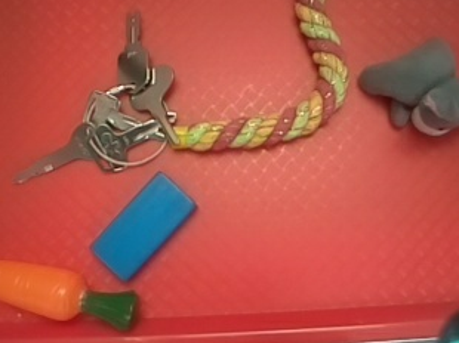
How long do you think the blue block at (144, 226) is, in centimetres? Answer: 5.9 centimetres end to end.
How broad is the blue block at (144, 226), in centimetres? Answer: Looks like 2.9 centimetres.
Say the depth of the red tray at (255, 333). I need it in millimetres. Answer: I'd estimate 258 millimetres.
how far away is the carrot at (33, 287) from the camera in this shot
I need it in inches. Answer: Roughly 10.4 inches from the viewpoint.
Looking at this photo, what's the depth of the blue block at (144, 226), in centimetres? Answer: The blue block at (144, 226) sits about 27.1 centimetres away.
